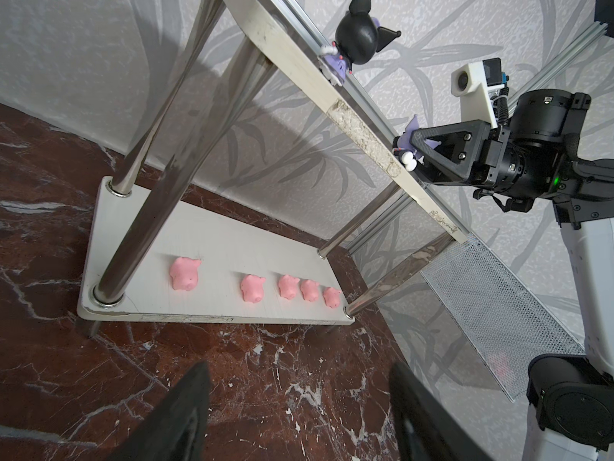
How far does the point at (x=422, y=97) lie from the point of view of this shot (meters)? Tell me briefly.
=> 0.706 m.
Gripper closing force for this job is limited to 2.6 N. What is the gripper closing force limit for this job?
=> 2.6 N
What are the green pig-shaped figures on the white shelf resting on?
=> The pig-shaped figures are pink, not green.
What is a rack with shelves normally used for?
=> It is normally used for storing or displaying things.
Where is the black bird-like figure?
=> It is on the upper level of the rack, next to a small purple item.
